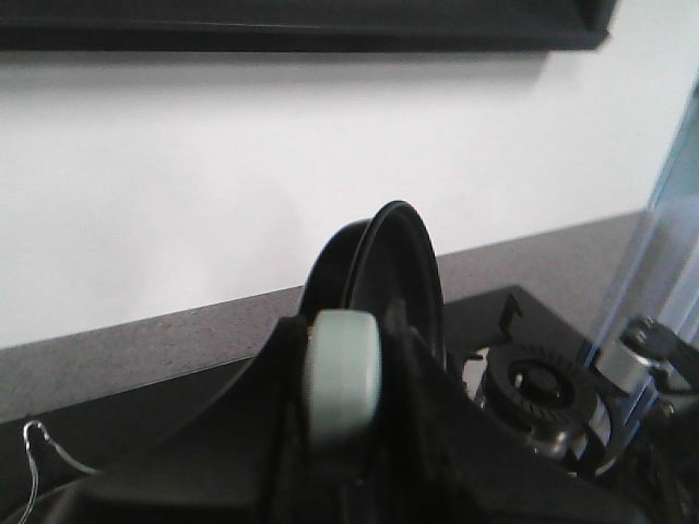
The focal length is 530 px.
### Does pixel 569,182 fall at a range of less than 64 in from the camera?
Yes.

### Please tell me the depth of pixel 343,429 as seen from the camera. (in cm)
9.6 cm.

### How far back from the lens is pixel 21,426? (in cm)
45.5 cm.

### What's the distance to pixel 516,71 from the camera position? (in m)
0.671 m.

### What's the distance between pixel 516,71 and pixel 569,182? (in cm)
26.5 cm.

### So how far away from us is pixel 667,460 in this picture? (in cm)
31.1 cm.

